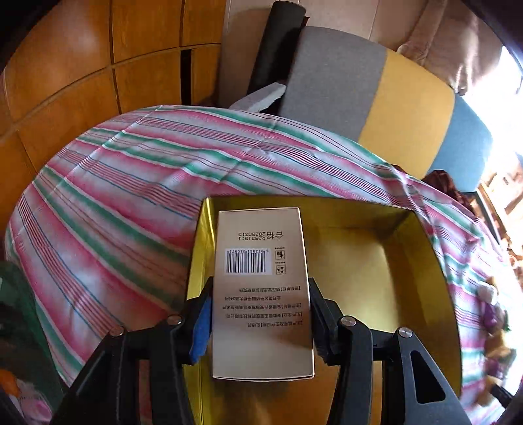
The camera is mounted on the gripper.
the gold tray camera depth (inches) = 7.7
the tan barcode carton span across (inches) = 1.9
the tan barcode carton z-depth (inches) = 3.9
